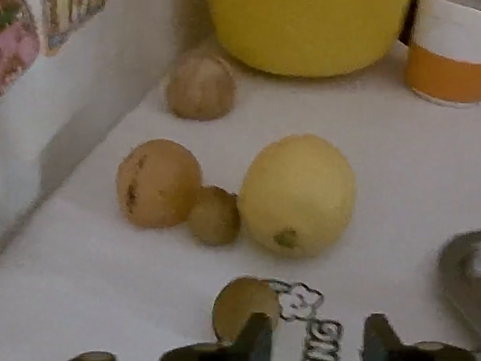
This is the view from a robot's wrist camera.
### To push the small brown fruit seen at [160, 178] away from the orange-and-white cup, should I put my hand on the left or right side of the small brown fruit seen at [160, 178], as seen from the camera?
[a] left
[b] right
[b] right

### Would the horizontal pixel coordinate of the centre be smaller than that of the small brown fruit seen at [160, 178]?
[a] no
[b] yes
[a] no

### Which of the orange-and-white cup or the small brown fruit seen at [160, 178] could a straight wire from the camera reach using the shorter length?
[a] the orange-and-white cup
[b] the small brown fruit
[b] the small brown fruit

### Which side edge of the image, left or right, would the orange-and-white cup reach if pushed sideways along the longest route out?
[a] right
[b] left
[b] left

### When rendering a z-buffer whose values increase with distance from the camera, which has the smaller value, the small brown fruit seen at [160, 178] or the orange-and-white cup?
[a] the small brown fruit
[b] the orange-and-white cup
[a] the small brown fruit

